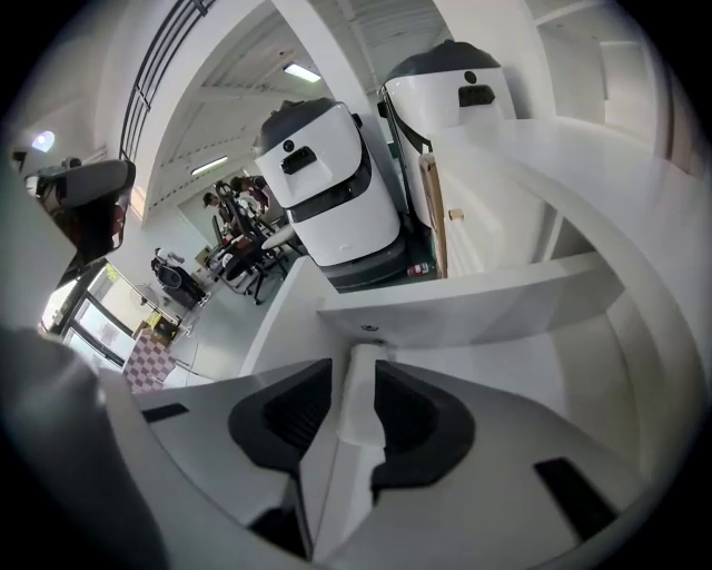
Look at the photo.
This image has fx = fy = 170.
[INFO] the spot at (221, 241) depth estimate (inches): 70.4
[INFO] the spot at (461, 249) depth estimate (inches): 13.8
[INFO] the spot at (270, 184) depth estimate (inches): 30.1
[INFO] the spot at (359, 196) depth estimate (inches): 30.3
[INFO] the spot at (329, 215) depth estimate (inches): 32.8
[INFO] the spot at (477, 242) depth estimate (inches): 8.9
